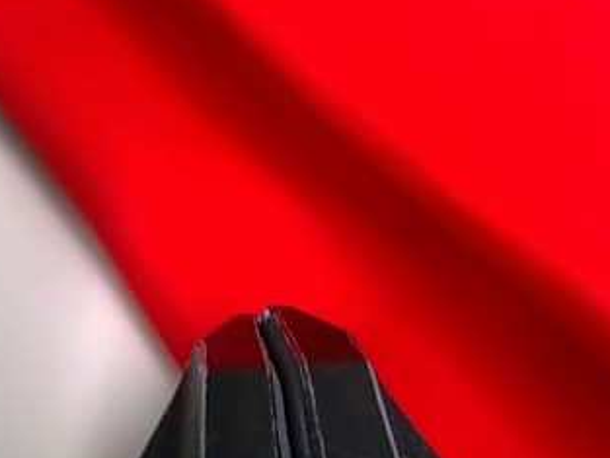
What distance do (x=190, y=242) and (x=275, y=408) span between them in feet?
0.143

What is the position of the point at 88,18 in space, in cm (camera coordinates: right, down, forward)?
(-3.6, -3.5, 12.7)

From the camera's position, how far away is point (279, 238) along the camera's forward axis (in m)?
0.111

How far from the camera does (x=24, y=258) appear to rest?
0.109 meters

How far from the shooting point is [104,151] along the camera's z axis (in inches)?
4.48

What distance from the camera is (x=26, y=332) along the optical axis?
0.343ft

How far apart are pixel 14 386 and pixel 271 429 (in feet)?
0.166

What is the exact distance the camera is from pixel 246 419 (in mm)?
67

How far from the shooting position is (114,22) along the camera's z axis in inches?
5.00

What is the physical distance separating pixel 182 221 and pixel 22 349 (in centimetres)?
2.9

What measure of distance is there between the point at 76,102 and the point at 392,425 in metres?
0.075

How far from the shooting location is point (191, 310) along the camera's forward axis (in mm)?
103

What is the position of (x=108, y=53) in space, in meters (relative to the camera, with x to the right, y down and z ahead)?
(-0.032, -0.029, 0.124)

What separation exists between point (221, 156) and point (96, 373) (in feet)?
0.122

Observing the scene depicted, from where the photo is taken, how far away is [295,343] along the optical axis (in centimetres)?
7.8

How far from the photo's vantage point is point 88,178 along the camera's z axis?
112 mm

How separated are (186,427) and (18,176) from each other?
2.54 inches

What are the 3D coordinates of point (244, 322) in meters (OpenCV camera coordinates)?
(-0.007, 0.011, 0.086)
